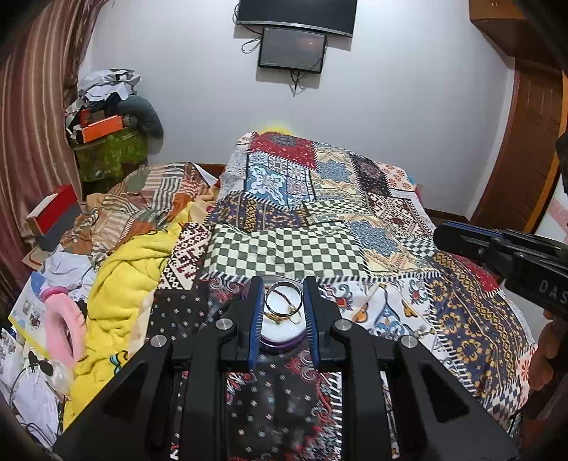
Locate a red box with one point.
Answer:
[53, 213]

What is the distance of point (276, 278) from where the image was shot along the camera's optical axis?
0.286m

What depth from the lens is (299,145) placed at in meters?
0.770

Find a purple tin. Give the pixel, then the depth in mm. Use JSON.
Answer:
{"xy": [279, 342], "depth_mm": 212}

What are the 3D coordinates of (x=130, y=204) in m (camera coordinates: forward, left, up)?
(0.682, 0.595, 0.094)

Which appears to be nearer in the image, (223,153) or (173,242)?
(173,242)

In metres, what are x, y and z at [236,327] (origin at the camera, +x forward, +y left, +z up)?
(0.077, 0.019, -0.038)

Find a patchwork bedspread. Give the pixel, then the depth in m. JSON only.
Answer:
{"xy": [320, 248], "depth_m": 0.355}

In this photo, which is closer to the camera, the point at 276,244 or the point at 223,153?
the point at 276,244

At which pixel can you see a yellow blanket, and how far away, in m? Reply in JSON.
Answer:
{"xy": [123, 283], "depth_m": 0.301}

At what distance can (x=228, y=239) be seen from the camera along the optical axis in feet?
1.149

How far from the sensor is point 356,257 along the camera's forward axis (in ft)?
1.138

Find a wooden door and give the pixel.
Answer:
[525,141]

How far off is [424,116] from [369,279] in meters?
1.624

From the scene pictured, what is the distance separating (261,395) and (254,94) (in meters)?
1.507

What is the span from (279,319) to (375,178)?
68.1 cm

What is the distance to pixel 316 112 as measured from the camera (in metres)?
1.314

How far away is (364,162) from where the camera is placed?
79.7 centimetres

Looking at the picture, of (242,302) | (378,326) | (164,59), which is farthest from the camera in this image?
(164,59)

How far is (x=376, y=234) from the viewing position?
0.440m

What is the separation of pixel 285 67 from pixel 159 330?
4.629ft

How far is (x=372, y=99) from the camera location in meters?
1.227

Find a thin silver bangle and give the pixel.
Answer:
(284, 283)
